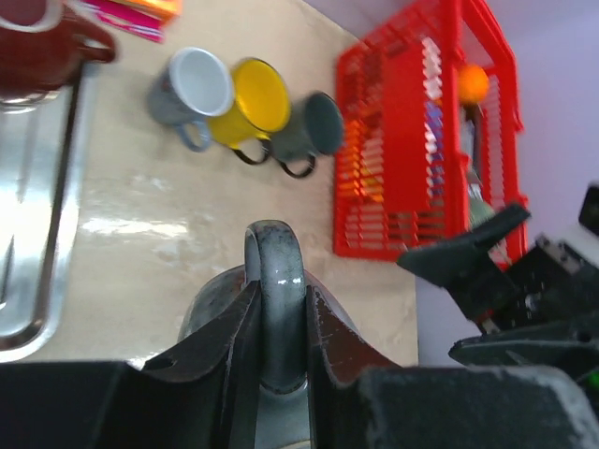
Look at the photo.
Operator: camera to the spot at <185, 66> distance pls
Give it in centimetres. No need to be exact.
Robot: 36
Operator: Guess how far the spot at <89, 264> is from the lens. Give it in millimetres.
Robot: 361
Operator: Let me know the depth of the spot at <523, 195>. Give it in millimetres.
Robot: 687
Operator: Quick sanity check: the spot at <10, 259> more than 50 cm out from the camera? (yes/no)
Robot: No.
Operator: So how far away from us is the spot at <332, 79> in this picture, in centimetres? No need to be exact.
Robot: 68
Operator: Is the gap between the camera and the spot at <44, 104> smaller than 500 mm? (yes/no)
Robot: Yes.
